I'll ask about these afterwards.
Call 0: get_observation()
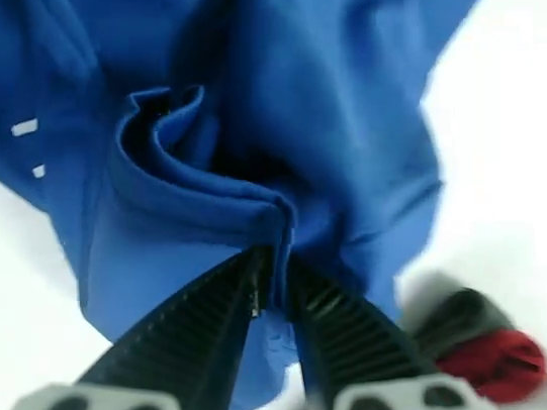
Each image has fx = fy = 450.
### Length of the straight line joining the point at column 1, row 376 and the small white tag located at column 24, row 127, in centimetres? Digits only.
9.4

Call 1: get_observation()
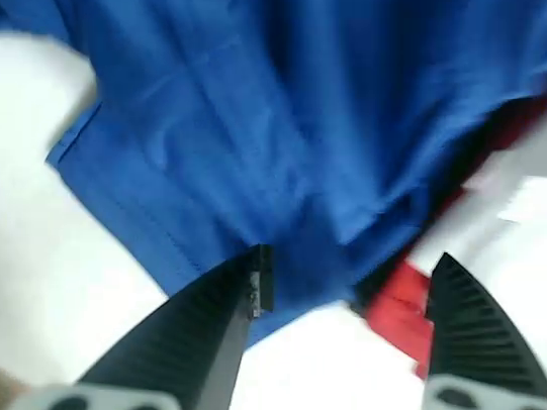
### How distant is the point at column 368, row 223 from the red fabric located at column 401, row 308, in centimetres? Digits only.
3.4

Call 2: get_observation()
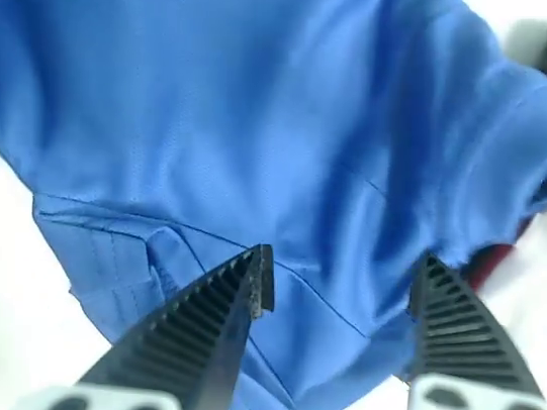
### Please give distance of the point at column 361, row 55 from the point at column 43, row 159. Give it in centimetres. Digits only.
11.3

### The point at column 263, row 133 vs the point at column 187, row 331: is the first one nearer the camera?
No.

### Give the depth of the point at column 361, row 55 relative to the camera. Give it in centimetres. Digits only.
16.0

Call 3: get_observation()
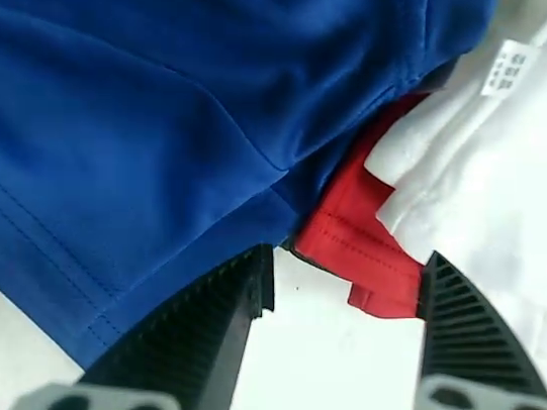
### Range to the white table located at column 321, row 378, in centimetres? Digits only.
20.7

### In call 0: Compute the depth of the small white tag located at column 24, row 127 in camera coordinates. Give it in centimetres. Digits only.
14.8

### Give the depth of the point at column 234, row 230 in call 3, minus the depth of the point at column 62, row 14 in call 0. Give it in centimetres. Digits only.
2.9

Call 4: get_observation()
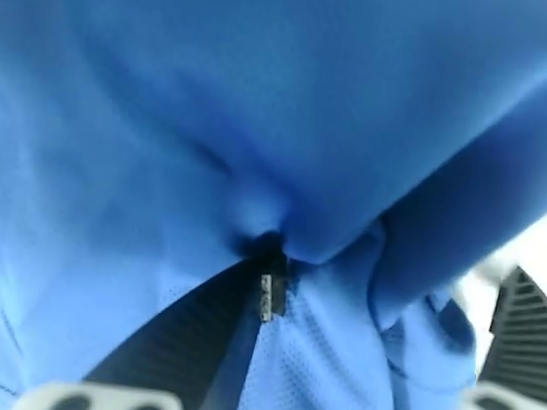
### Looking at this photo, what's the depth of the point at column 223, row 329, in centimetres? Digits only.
10.0

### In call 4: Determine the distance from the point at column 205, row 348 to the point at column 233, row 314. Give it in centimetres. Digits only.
1.2

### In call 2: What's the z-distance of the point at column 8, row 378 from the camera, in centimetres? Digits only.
17.5

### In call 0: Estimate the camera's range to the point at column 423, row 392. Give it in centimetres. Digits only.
7.8

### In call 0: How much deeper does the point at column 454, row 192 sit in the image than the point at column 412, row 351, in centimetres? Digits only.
12.0

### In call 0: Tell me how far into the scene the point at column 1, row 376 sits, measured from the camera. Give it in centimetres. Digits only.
17.5

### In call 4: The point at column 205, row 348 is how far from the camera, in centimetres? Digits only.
9.4

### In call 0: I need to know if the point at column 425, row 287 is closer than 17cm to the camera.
No.

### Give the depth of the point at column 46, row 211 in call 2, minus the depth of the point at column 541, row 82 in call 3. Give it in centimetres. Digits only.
3.3

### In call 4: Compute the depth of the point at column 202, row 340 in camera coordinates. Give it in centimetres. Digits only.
9.6

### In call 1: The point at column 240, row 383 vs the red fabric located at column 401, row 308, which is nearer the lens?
red fabric located at column 401, row 308

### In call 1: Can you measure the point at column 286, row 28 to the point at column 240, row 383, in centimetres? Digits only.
15.2

